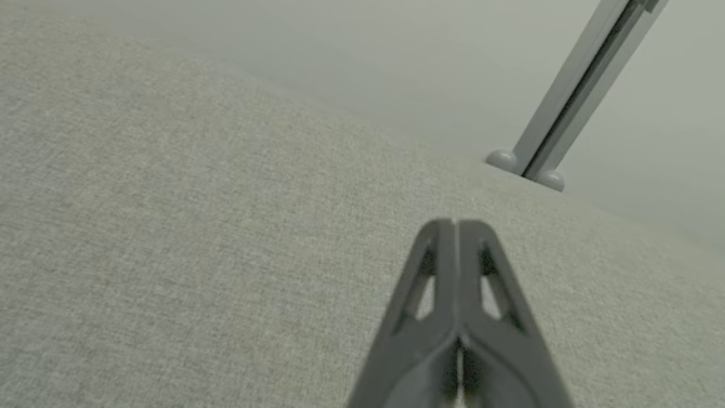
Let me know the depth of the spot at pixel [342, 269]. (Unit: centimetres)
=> 27.3 cm
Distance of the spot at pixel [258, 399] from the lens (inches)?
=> 8.3 in
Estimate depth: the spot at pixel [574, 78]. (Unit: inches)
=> 27.8 in
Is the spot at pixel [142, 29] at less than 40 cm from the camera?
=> no
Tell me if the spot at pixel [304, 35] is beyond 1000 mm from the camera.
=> no
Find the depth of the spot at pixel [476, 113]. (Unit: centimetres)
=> 74.4 cm
